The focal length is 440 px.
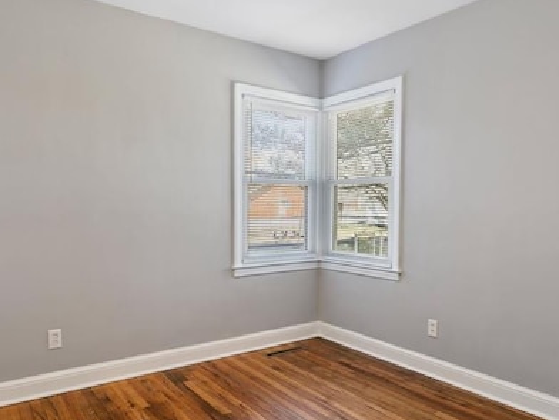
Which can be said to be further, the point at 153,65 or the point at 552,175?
the point at 153,65

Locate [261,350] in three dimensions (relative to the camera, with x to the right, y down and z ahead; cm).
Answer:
(-15, 120, 374)

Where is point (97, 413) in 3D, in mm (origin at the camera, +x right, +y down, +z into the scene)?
(-1086, 1218, 2608)

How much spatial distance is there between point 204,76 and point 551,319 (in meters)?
2.93

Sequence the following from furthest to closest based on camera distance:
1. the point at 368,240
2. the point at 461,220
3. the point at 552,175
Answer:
1. the point at 368,240
2. the point at 461,220
3. the point at 552,175

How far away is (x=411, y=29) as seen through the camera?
3.41m

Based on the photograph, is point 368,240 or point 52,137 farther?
point 368,240

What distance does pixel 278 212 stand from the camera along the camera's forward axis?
4.04 m

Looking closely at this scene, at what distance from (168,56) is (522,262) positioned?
2824 millimetres

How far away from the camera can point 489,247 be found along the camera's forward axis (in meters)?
2.89

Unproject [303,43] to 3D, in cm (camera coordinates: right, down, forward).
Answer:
(20, -139, 381)

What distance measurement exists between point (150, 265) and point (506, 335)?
249 centimetres

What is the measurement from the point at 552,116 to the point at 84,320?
3223mm

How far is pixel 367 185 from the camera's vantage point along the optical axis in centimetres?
381

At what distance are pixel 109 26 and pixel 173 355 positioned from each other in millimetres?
2397

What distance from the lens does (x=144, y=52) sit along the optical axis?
327 cm

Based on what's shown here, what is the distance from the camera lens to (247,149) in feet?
12.4

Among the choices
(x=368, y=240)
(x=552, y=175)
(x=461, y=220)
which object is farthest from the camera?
(x=368, y=240)

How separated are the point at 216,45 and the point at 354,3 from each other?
115cm

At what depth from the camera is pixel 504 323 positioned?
279 cm

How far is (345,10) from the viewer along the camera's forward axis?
317 centimetres

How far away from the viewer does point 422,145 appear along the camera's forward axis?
3.33 m
